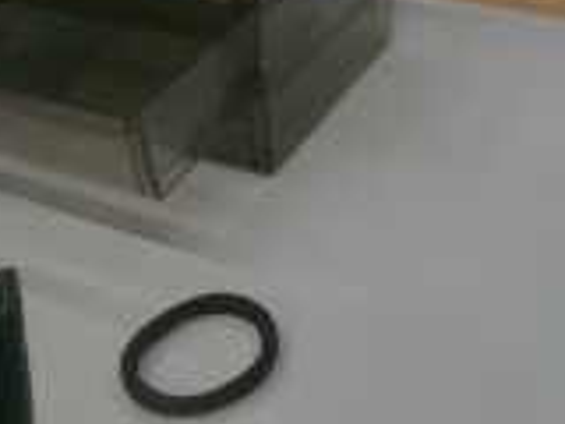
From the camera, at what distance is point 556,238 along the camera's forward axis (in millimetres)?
278

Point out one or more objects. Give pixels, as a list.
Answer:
- ring [199, 355]

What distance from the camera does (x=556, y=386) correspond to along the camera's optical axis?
22.6 cm

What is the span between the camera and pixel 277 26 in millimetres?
287

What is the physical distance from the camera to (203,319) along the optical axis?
25.7 centimetres

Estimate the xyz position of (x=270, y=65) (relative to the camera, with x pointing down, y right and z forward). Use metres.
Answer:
(-0.054, -0.004, 0.290)

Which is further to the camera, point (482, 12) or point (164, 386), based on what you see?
point (482, 12)

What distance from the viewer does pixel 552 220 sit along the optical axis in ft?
0.939

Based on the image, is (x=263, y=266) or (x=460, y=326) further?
(x=263, y=266)

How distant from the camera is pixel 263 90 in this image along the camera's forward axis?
291 mm

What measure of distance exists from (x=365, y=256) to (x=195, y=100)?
0.081 metres

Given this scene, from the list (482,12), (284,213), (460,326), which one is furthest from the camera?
(482,12)

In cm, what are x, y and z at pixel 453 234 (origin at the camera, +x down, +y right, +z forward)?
(0.9, 6.4, 28.4)

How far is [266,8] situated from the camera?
0.908 feet

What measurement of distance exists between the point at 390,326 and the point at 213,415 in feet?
0.212

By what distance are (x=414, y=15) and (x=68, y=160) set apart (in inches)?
9.40

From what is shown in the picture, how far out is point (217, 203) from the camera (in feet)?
1.009

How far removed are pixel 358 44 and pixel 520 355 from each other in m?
0.181
